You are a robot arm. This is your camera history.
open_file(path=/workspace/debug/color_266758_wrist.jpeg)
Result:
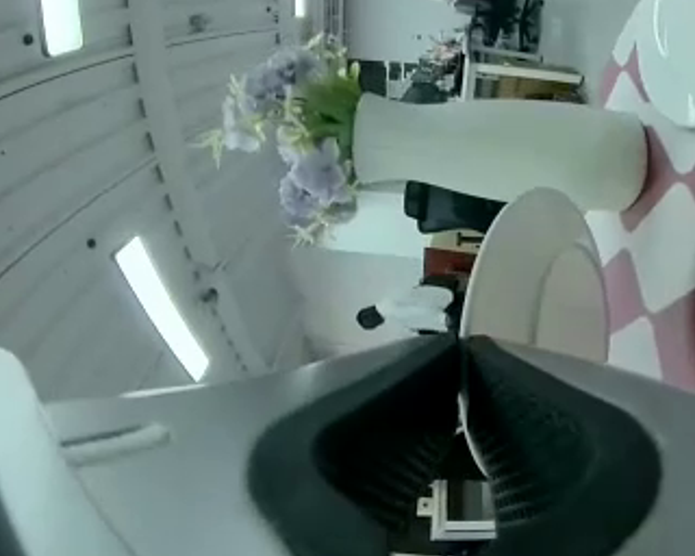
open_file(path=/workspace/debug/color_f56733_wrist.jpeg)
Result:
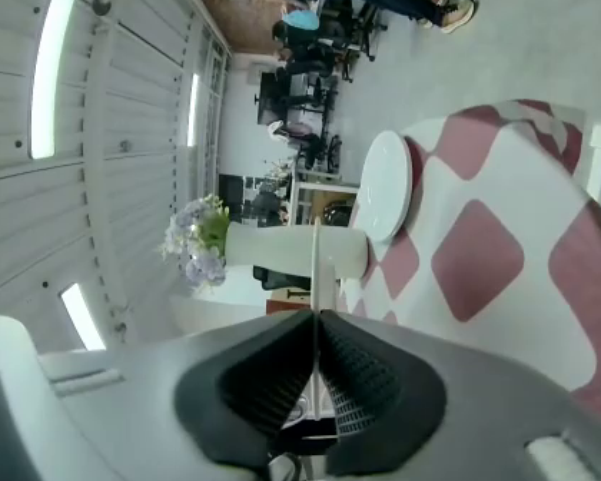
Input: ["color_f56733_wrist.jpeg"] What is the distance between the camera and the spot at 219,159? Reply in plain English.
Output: The distance from the camera to the spot at 219,159 is 4.67 m.
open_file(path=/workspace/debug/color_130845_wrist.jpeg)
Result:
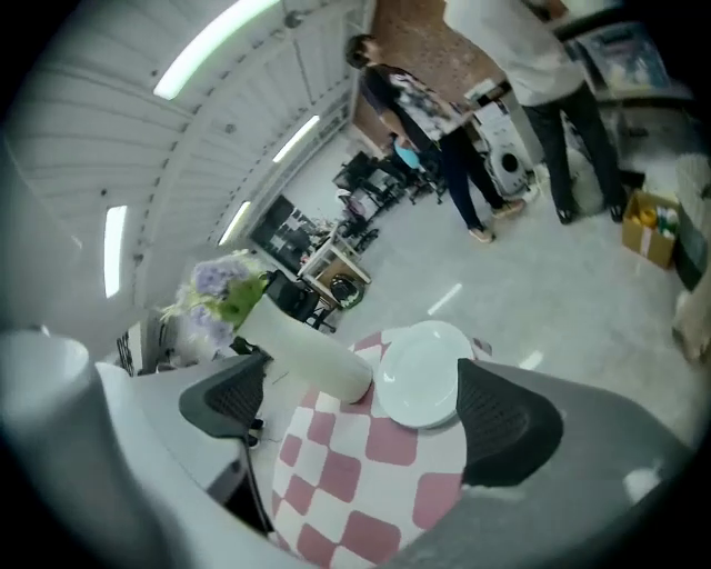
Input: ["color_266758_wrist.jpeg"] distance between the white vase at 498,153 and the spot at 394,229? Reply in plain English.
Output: The spot at 394,229 lies at a distance from the white vase at 498,153 of about 4.18 m.
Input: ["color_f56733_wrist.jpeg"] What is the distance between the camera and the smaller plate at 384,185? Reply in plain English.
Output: Relative to the camera, the smaller plate at 384,185 sits at a depth of 0.26 m.
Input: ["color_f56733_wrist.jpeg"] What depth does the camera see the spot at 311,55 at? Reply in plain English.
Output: As far as I can tell, the spot at 311,55 is 2.41 m from the camera.
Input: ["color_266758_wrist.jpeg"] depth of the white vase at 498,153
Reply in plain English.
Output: From the lens, the white vase at 498,153 is about 0.21 m away.
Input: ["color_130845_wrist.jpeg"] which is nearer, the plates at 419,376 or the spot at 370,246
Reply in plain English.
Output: Of the plates at 419,376 and the spot at 370,246, the camera is closer to the plates at 419,376.
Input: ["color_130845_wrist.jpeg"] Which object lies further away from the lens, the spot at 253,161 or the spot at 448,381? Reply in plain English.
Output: In terms of distance to the camera, between the spot at 253,161 and the spot at 448,381 the larger belongs to the spot at 253,161.
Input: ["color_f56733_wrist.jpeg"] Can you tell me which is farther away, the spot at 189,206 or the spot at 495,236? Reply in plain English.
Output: Of the spot at 189,206 and the spot at 495,236, the more remote from the camera is the spot at 189,206.
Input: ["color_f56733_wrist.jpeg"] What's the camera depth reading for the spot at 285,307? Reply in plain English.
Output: The distance between the lens and the spot at 285,307 is 3.79 m.
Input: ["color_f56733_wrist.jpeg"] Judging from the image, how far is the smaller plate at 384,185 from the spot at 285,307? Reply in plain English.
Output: The 3D distance between the smaller plate at 384,185 and the spot at 285,307 comes to 3.76 m.
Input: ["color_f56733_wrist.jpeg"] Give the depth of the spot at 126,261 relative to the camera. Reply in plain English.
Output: The camera depth at the spot at 126,261 is 2.56 m.
